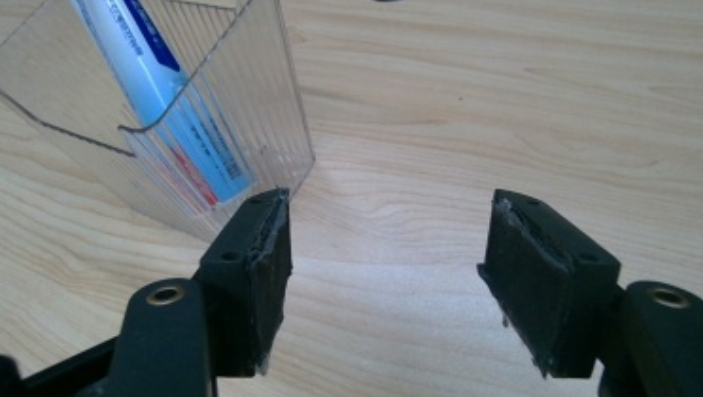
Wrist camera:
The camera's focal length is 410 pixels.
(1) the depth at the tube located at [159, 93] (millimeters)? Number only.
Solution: 184
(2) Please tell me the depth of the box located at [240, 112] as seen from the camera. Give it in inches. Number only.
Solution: 6.9
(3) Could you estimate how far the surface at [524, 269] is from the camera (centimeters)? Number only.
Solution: 8.6
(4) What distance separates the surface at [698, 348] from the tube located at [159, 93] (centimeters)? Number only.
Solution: 19.8
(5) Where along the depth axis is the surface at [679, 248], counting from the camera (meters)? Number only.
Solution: 0.195
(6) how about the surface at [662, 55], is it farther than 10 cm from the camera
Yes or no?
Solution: Yes
